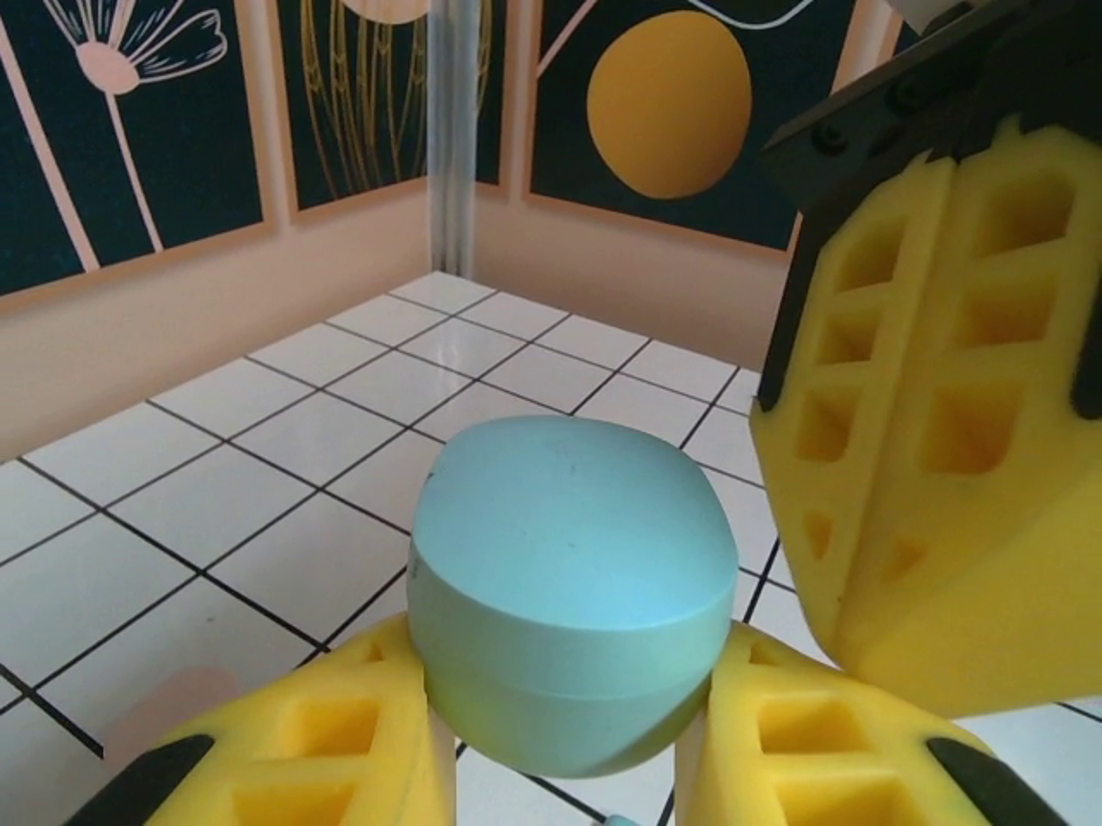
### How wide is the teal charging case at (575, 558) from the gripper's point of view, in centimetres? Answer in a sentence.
A grasp on the teal charging case at (575, 558) requires a jaw opening of about 3.6 cm.

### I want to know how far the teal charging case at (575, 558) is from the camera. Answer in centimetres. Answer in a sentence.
Measured from the camera, the teal charging case at (575, 558) is 7.2 cm away.

